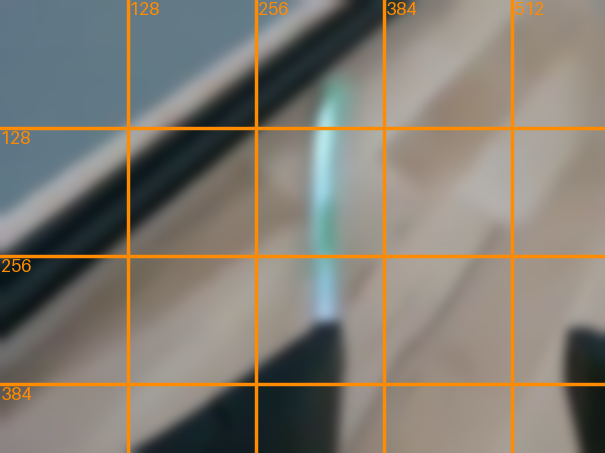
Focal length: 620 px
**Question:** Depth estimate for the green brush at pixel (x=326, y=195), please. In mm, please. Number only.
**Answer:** 301

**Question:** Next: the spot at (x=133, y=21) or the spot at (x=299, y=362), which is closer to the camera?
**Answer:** spot at (x=299, y=362)

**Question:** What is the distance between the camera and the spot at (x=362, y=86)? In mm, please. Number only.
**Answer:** 355

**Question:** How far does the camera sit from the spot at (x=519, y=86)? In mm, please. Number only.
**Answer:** 381

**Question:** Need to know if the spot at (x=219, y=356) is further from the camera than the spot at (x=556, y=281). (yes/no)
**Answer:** No.

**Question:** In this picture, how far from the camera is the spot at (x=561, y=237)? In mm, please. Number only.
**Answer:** 330

